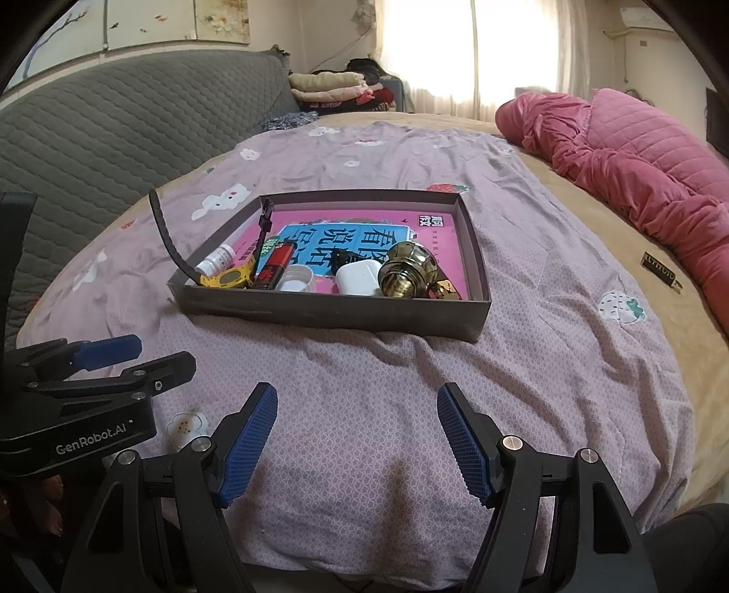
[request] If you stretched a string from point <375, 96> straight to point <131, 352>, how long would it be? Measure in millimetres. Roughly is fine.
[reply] roughly 2206 mm
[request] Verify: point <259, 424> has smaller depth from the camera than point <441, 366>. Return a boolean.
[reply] True
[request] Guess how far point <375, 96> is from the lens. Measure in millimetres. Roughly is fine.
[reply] 1624 mm.
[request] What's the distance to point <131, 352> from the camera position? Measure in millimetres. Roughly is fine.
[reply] Looks like 159 mm.
